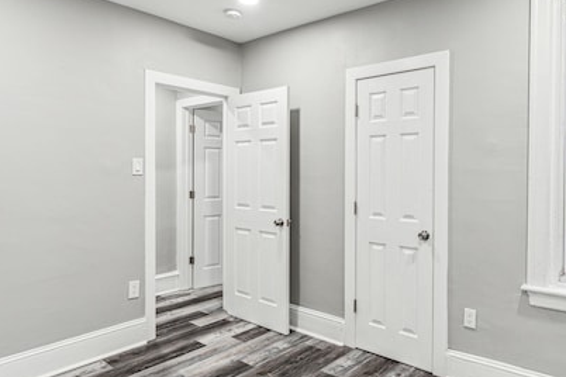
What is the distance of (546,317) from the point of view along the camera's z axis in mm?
2230

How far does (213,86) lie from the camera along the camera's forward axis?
361 centimetres

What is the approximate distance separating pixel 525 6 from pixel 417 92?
767mm

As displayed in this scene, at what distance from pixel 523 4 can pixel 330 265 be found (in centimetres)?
217

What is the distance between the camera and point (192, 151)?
4715mm

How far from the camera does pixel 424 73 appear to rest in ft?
8.65

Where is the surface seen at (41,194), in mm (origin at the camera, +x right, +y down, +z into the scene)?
(-1485, 32, 2728)

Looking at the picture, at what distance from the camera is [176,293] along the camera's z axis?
15.1ft

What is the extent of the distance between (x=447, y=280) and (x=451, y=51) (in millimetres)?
1437

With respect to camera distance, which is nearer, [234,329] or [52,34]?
[52,34]

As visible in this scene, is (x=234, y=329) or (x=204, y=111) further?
(x=204, y=111)

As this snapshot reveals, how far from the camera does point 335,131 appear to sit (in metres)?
3.18

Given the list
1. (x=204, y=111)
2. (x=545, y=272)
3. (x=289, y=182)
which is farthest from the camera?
(x=204, y=111)

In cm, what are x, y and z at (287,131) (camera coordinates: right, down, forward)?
(5, -46, 331)

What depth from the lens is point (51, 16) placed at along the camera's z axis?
107 inches

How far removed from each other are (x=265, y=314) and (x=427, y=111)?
2.09 m

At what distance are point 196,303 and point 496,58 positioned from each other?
11.2ft

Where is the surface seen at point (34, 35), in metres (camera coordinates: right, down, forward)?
(-1.52, -0.95, 2.66)

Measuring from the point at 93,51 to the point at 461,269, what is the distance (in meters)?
2.81

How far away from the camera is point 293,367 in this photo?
2.85 meters

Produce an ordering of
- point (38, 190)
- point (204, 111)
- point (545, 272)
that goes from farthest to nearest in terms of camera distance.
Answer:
point (204, 111)
point (38, 190)
point (545, 272)

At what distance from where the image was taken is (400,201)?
9.14ft
